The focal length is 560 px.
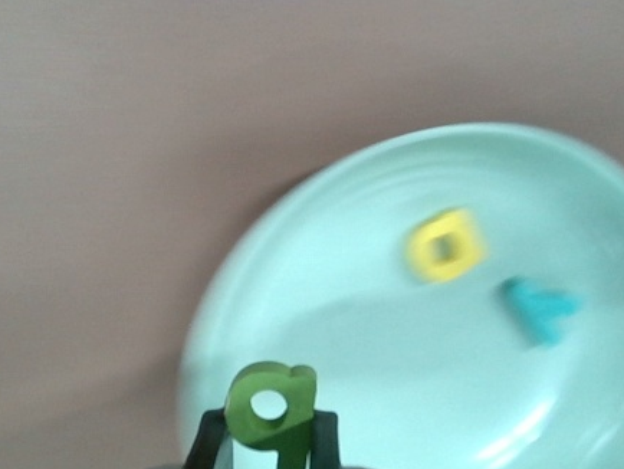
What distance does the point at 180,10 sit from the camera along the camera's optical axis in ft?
0.617

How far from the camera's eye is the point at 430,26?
0.202 m

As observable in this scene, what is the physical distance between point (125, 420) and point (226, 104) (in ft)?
0.422

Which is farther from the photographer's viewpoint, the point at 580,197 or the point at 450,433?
the point at 450,433

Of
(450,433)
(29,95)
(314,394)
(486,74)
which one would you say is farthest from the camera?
(450,433)

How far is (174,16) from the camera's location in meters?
0.188

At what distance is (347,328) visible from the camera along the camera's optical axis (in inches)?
8.62

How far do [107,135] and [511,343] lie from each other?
178 mm

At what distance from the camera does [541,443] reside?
0.244 m

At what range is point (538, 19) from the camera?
208 mm

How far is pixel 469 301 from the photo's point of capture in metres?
0.225

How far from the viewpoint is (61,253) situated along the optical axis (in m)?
0.199

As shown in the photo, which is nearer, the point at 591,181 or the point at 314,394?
the point at 314,394

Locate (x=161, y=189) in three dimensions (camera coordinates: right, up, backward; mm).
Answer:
(-54, 16, -200)

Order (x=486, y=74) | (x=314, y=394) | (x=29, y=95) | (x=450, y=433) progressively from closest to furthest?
(x=314, y=394) → (x=29, y=95) → (x=486, y=74) → (x=450, y=433)

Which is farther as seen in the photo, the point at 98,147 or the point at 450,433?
the point at 450,433

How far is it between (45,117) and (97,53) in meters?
0.028

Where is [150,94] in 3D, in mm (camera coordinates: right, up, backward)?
(-56, 48, -192)

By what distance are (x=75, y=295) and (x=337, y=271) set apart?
0.097 m

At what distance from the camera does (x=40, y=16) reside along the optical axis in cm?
18.2

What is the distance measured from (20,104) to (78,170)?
0.028 m

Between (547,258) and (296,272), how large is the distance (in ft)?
0.333

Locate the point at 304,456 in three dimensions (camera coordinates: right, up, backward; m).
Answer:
(-0.002, -0.061, -0.150)
